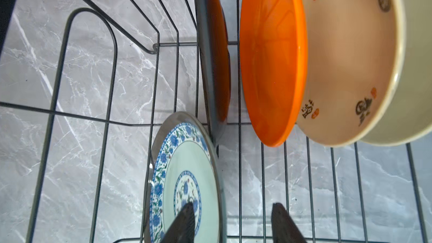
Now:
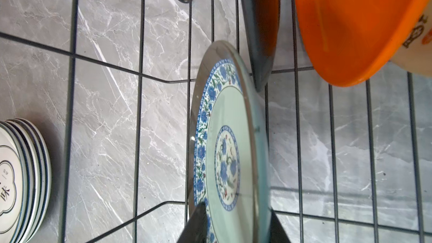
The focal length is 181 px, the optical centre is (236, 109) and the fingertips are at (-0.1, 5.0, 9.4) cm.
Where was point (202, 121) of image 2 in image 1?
[162, 162]
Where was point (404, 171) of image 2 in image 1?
[307, 196]
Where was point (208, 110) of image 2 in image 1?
[168, 153]
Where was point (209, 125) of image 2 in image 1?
[168, 165]
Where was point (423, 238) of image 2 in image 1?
out of view
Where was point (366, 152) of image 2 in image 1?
[284, 184]
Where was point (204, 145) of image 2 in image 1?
[161, 182]
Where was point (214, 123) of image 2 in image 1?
[175, 166]
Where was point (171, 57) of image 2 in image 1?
[132, 99]
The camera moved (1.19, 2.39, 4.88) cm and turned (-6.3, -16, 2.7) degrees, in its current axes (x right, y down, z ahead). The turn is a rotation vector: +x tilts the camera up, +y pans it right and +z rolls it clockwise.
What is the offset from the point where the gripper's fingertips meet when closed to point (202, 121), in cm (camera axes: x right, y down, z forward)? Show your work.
Match in image 1: (162, 162)
Lens distortion: small, but non-square pixels can throw off triangulation
Estimated depth ≈ 16.5 cm
Right of the camera = (x − centre x) × depth / focal length = (202 − 236) × 16.5 / 181 = -3.1 cm
Down from the camera = (y − centre y) × depth / focal length = (121 − 109) × 16.5 / 181 = 1.1 cm
From the fingertips = (right, down, depth) − fingertips = (-3.1, 1.1, 16.5) − (-0.1, 5.0, 9.4) = (-3.0, -3.9, 7.1) cm
Between the fingers? no
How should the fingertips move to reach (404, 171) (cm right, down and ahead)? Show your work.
Match in image 1: (307, 196)
Lens distortion: small
Without the rotation = (307, 196) rotated by (6.3, 16, -2.7) degrees = (373, 180)
Shift in x = 373 − 404 = -31 px
Pixels from centre = 373 − 236 = 137 px
Depth = (focal length × move right − pixels from centre × move ahead) / shift = (181 × 1.19 − 137 × 4.88) / (-31) = (215.39 − 668.56) / (-31) = -453.17 / (-31) = 14.6 cm
Right of the camera ≈ 13.6 cm
Down from the camera ≈ 4.7 cm
From the fingertips = (right, down, depth) − fingertips = (13.6, 4.7, 14.6) − (-0.1, 5.0, 9.4) = (13.7, -0.3, 5.2) cm
Between the fingers? no
